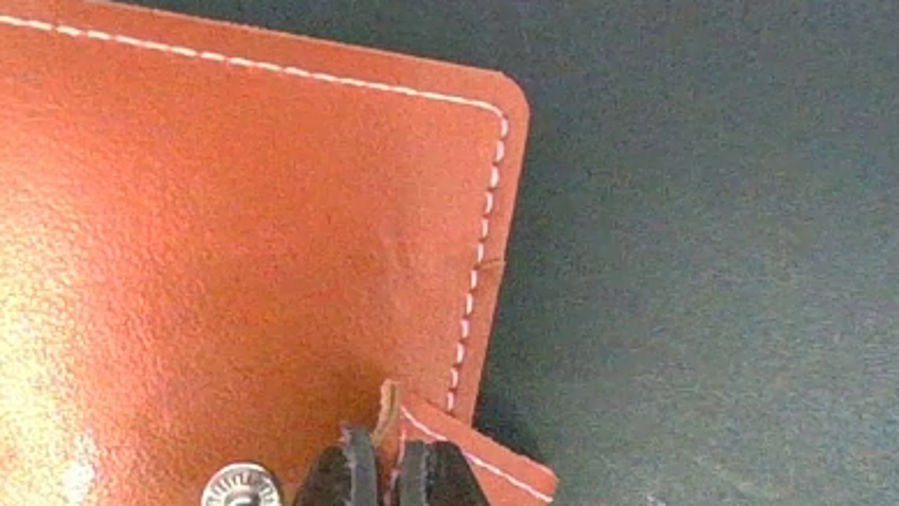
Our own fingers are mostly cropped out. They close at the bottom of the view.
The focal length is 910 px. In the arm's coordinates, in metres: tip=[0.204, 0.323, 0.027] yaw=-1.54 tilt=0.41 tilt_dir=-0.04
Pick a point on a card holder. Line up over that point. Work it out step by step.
Card holder: pixel (137, 248)
Spot straight below the gripper: (386, 495)
Offset right in the picture: about -0.027 m
Offset up in the picture: about 0.026 m
Picture right, in the arm's axes = (cos(yaw), sin(yaw)) = (cos(-1.54), sin(-1.54)) = (0.031, -1.000)
Picture up, in the arm's axes = (-sin(yaw), cos(yaw)) = (1.000, 0.031)
Move = offset right * picture right + offset up * picture up = -0.027 * (0.031, -1.000) + 0.026 * (1.000, 0.031) = (0.025, 0.028) m
Goal = tip + move = (0.204, 0.323) + (0.025, 0.028) = (0.229, 0.351) m
Distance to move = sqrt(0.025^2 + 0.028^2) = 0.038 m
Lined up before the move (within 0.02 m)? 0.038 >= 0.02, so no
